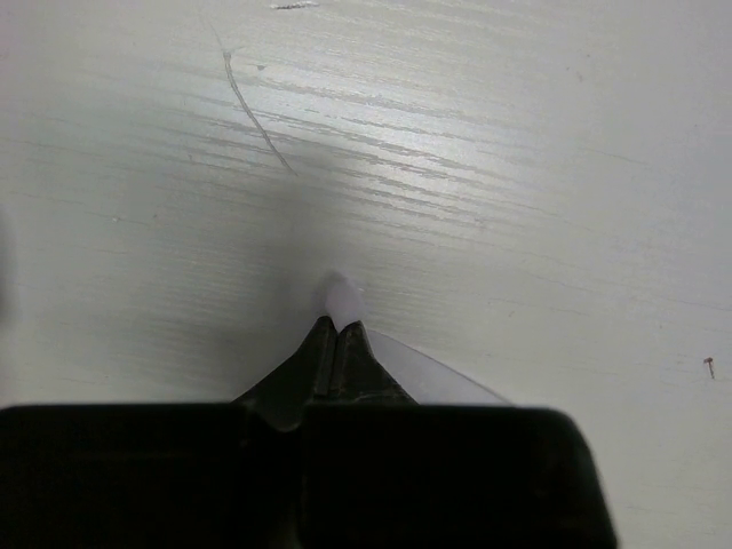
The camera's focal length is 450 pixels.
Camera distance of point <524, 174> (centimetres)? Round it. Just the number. 15
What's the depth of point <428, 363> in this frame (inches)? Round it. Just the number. 6
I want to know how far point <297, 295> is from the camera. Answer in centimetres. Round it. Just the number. 15
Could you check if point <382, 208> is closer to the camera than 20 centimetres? Yes
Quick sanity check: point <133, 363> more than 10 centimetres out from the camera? Yes
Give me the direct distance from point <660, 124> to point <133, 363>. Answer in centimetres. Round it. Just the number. 19
